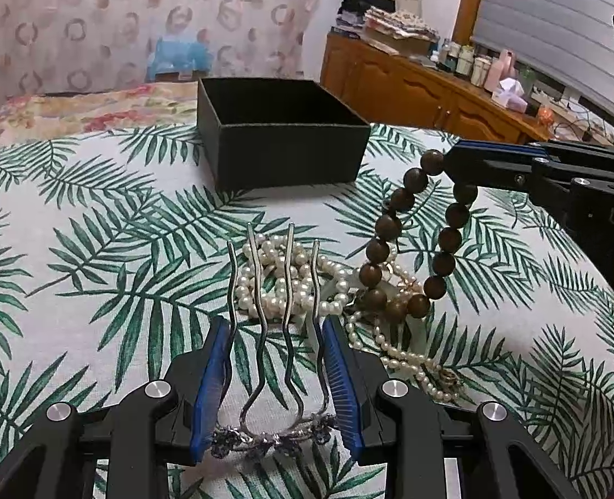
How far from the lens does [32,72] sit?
1.274m

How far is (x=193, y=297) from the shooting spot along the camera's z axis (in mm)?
181

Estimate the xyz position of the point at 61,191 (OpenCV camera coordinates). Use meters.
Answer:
(-0.199, -0.047, 0.220)

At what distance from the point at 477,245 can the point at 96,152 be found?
0.364m

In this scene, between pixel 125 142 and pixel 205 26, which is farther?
pixel 205 26

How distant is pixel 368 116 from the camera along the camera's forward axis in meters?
1.841

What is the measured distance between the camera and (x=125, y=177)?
0.247 meters

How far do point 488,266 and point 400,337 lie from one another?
0.126m

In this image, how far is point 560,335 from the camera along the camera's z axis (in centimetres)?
21.4

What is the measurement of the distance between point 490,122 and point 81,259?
143.3cm

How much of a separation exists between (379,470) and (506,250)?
23.9 cm

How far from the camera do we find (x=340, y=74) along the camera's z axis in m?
1.989

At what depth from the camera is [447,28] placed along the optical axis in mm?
1597

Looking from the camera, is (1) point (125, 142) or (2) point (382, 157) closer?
(1) point (125, 142)

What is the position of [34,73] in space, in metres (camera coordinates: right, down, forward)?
(-1.572, -1.039, 1.286)

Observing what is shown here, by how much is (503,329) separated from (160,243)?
0.245 metres

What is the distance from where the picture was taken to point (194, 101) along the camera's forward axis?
114.1cm

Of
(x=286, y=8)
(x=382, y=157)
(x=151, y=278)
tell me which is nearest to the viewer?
(x=151, y=278)

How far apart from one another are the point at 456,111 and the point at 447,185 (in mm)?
1207

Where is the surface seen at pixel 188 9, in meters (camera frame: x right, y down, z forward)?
(-0.665, -1.421, 1.528)

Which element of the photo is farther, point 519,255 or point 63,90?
point 63,90

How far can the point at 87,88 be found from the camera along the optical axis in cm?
153.7

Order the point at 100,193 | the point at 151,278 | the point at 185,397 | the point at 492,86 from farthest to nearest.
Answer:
the point at 492,86 > the point at 100,193 > the point at 151,278 > the point at 185,397
